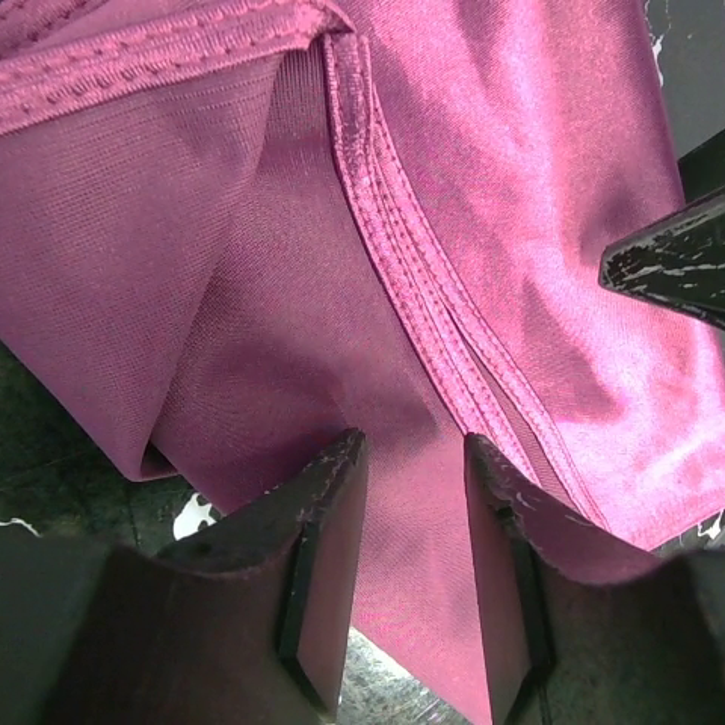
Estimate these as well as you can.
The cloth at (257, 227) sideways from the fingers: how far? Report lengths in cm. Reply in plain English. Around 3.1 centimeters to the left.
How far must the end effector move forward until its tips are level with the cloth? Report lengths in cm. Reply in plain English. 1.6 centimeters forward.
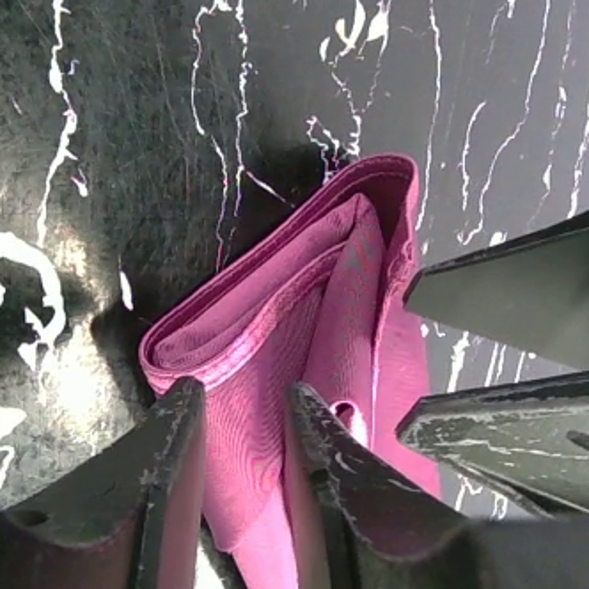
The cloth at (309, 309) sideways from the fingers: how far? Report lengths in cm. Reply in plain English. Around 1.5 centimeters to the right.
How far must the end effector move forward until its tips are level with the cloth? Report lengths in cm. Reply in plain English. 3.5 centimeters forward.
